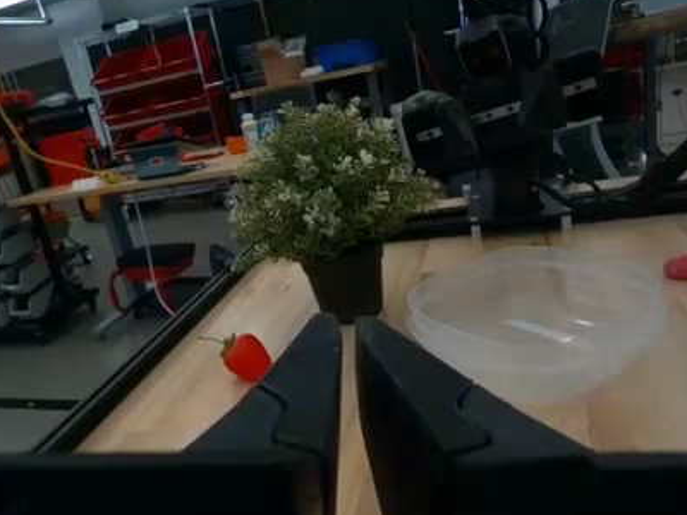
In pixel coordinates where y counts downward from the top row, which of the potted plant or the red toy fruit located at x=244, y=354 has the smaller y value?
The potted plant.

Viewing this photo on a small screen that starts at the top and scrolls down, which of the red toy fruit located at x=244, y=354 or the potted plant comes into view first?
The potted plant.

